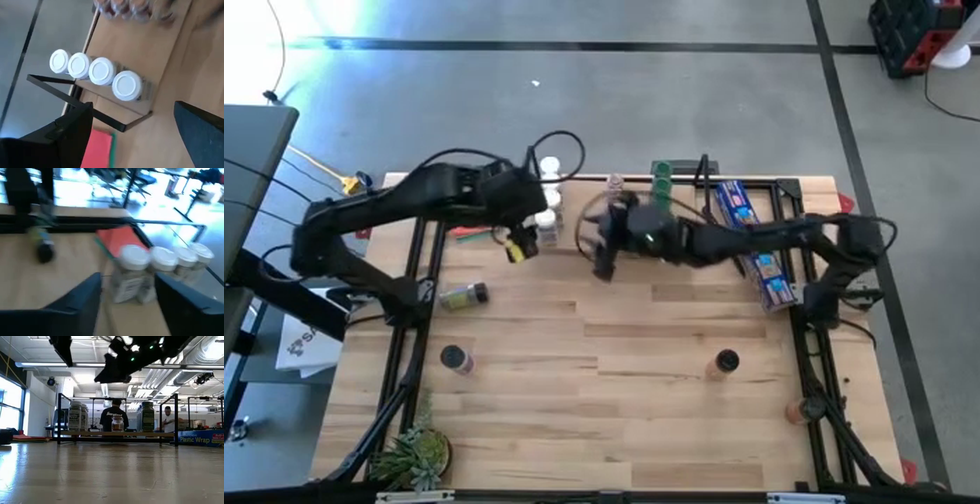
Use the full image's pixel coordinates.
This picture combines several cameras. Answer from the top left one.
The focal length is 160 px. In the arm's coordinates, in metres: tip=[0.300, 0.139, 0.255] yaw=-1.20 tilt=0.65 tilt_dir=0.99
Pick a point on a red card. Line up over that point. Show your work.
Red card: pixel (99, 148)
Going straight down, the gripper lands at: (171, 109)
Error right in the image ≈ -0.170 m
Error up in the image ≈ -0.094 m
Image right, in the arm's axes = (cos(yaw), sin(yaw)) = (cos(-1.20), sin(-1.20)) = (0.362, -0.932)
Image up, in the arm's axes = (-sin(yaw), cos(yaw)) = (0.932, 0.362)
Move = error right * image right + error up * image up = -0.170 * (0.362, -0.932) + (-0.094) * (0.932, 0.362) = (-0.149, 0.124) m
Goal = tip + move = (0.300, 0.139) + (-0.149, 0.124) = (0.151, 0.263) m
Distance to move = sqrt((-0.149)^2 + 0.124^2) = 0.194 m
Lined up already (within 0.02 m)? 0.194 >= 0.02, so no
